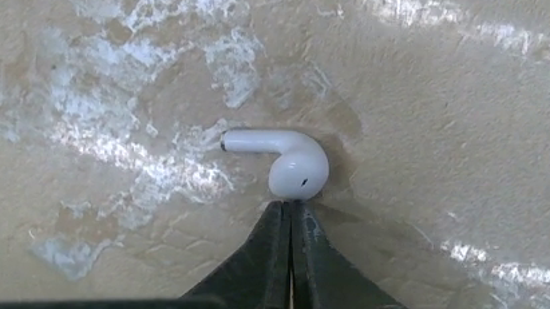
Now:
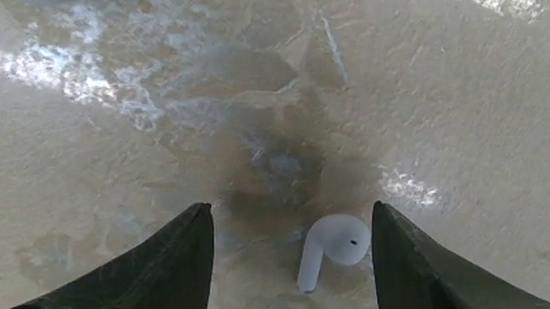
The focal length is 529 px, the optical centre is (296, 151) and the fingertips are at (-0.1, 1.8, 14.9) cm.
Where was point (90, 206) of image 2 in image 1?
[19, 22]
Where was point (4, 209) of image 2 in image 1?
out of view
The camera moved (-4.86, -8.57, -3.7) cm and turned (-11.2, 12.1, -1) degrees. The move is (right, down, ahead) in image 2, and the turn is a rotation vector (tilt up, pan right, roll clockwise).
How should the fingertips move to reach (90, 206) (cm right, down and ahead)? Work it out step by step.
Match in image 1: (19, 22)
Lens distortion: small
Without the rotation = (19, 22) rotated by (11.2, -12.1, 1) degrees = (-172, -134)
Shift in y = -134 - 206 = -340 px
Pixels from centre = -134 - 151 = -285 px
Depth = (focal length * move down - pixels from centre * move ahead) / shift = (529 * (-8.57) - (-285) * (-3.7)) / (-340) = (-4533.53 - 1054.5) / (-340) = -5588.03 / (-340) = 16.4 cm
Right of the camera = (x - centre x) * depth / focal length = (90 - 296) * 16.4 / 529 = -6.4 cm
Down from the camera = (y - centre y) * depth / focal length = (206 - 151) * 16.4 / 529 = 1.7 cm
From the fingertips = (right, down, depth) - fingertips = (-6.4, 1.7, 16.4) - (-0.1, 1.8, 14.9) = (-6.3, -0.1, 1.5) cm
Between the fingers? no
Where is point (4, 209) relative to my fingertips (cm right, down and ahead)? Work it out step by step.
Match in image 1: out of view, so can't triangulate
Depth ~ 16.2 cm
Right of the camera ~ -9.1 cm
Down from the camera ~ 1.8 cm
From the fingertips = (right, down, depth) - fingertips = (-9.1, 1.8, 16.2) - (-0.1, 1.8, 14.9) = (-9.0, 0.0, 1.3) cm
Between the fingers? no
